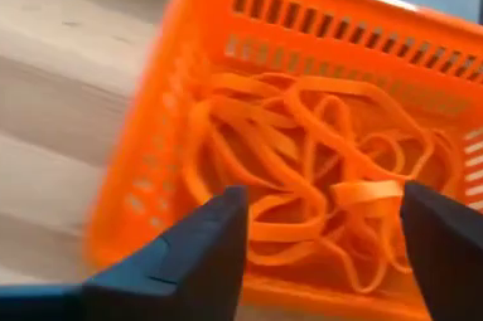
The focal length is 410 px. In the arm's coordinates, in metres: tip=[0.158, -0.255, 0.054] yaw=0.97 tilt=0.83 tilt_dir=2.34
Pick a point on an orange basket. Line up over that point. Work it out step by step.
Orange basket: pixel (347, 193)
Going straight down, the gripper lands at: (292, 236)
Error right in the picture ≈ 0.019 m
Error up in the picture ≈ 0.014 m
Picture right, in the arm's axes = (cos(yaw), sin(yaw)) = (cos(0.97), sin(0.97)) = (0.565, 0.825)
Picture up, in the arm's axes = (-sin(yaw), cos(yaw)) = (-0.825, 0.565)
Move = error right × picture right + error up × picture up = 0.019 × (0.565, 0.825) + 0.014 × (-0.825, 0.565) = (-0.001, 0.024) m
Target = tip + move = (0.158, -0.255) + (-0.001, 0.024) = (0.157, -0.231) m
Length of the move = √((-0.001)² + 0.024²) = 0.024 m
Lined up to begin with (within 0.02 m)? 0.024 ≥ 0.02, so no
